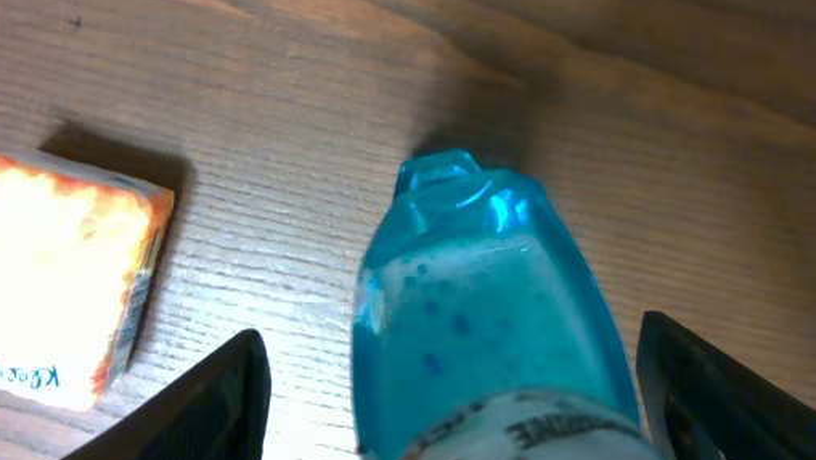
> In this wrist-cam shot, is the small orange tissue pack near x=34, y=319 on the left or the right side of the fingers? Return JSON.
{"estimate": "left"}
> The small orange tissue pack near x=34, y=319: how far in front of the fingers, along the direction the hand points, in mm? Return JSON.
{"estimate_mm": 53}
